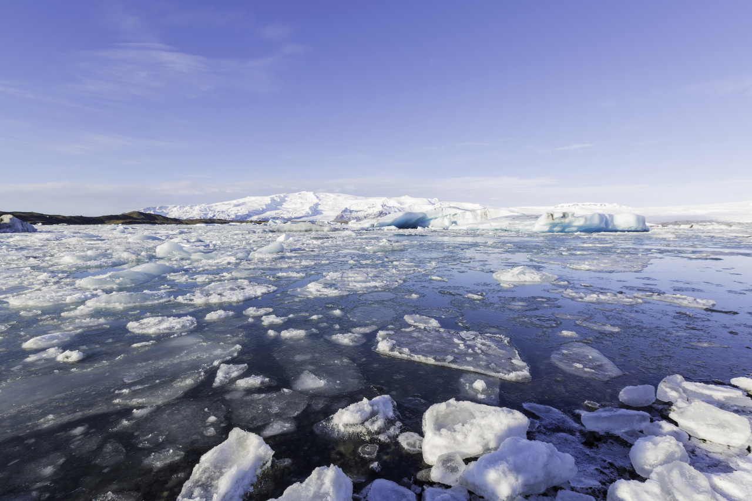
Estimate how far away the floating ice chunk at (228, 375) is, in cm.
230.5
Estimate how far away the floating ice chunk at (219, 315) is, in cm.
360.9
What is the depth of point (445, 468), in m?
1.382
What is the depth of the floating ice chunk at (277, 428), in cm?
171.8
